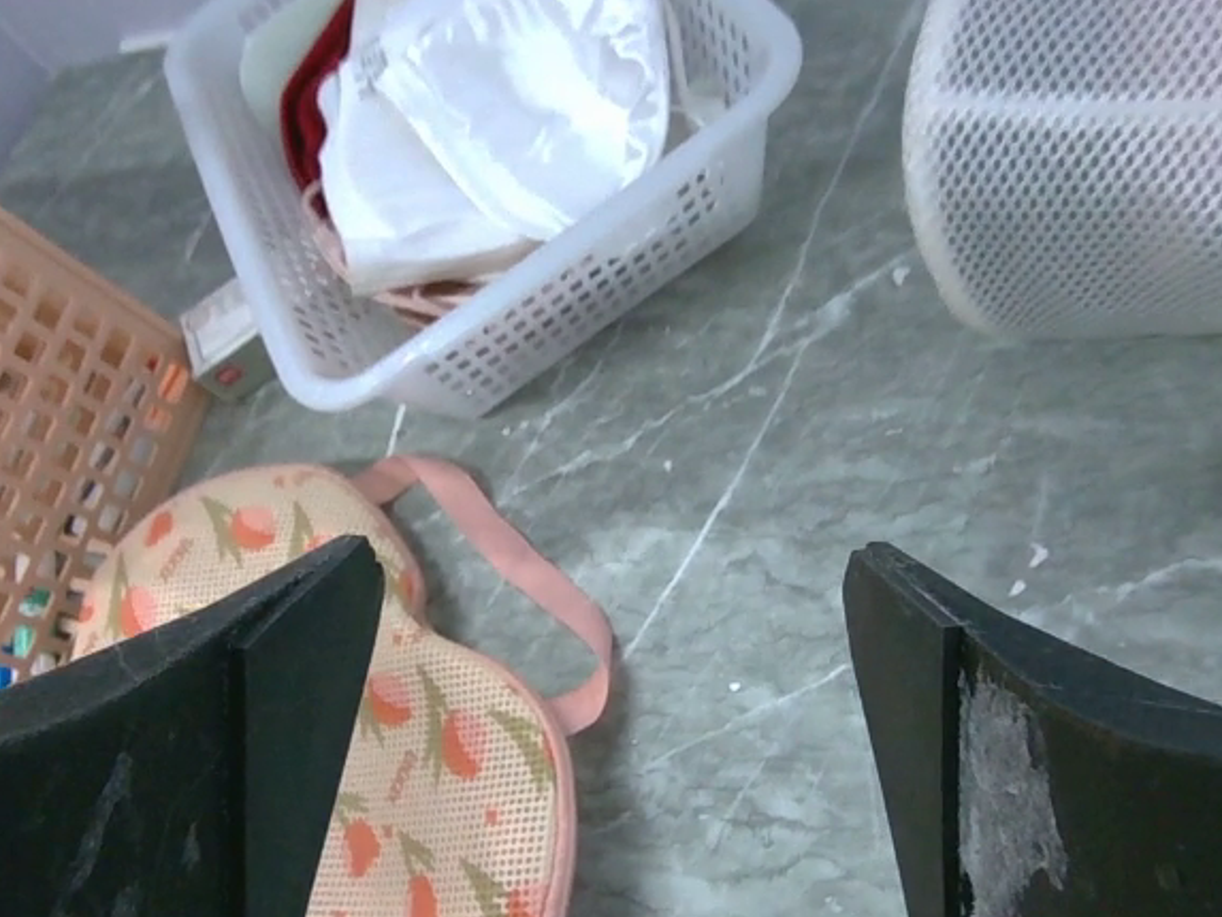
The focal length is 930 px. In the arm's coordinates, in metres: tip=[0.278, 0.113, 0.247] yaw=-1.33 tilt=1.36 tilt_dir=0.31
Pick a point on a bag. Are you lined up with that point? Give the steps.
Bag: at (444, 877)
Going straight down, the gripper lands at: (850, 769)
Error right in the image ≈ -0.145 m
Error up in the image ≈ -0.038 m
Image right, in the arm's axes = (cos(yaw), sin(yaw)) = (cos(-1.33), sin(-1.33)) = (0.238, -0.971)
Image up, in the arm's axes = (-sin(yaw), cos(yaw)) = (0.971, 0.238)
Move = error right · image right + error up · image up = -0.145 · (0.238, -0.971) + (-0.038) · (0.971, 0.238) = (-0.071, 0.132) m
Target = tip + move = (0.278, 0.113) + (-0.071, 0.132) = (0.207, 0.245) m
Distance to move = √((-0.071)² + 0.132²) = 0.150 m
Lined up (within 0.02 m)? 0.150 ≥ 0.02, so no
